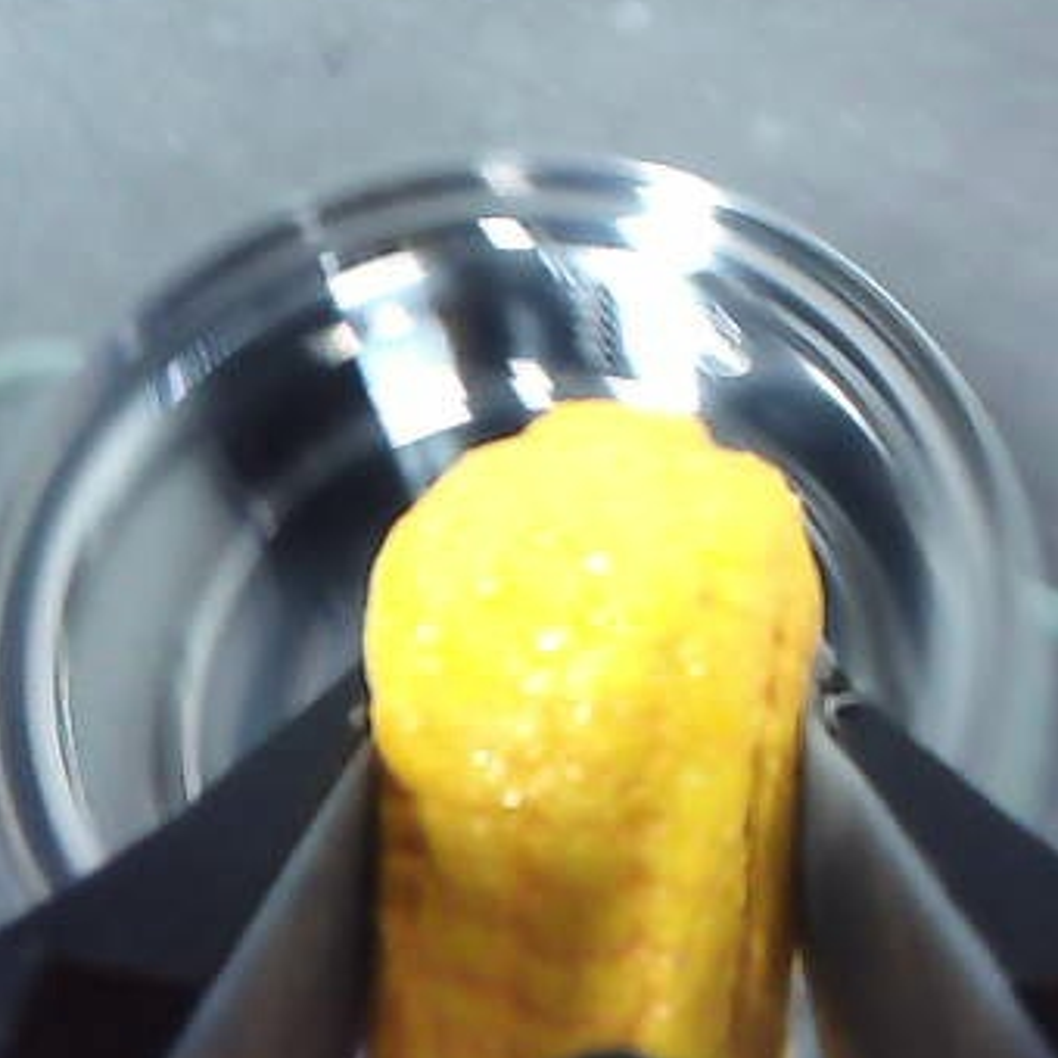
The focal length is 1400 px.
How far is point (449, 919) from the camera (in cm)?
10.0
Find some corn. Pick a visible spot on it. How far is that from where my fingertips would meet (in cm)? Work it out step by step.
Where the fingertips would meet: at (590, 692), depth ≈ 13.4 cm
Corn: at (599, 605), depth ≈ 10.2 cm
Forward = object depth − fingertip depth = 10.2 − 13.4 = -3.2 cm
Right of the fingertips ≈ 0.1 cm
Down from the fingertips ≈ -1.2 cm
Distance = √(forward² + right² + down²) = √((-3.2)² + 0.1² + (-1.2)²) = 3.4 cm
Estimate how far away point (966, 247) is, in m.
0.508
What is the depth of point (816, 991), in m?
0.113
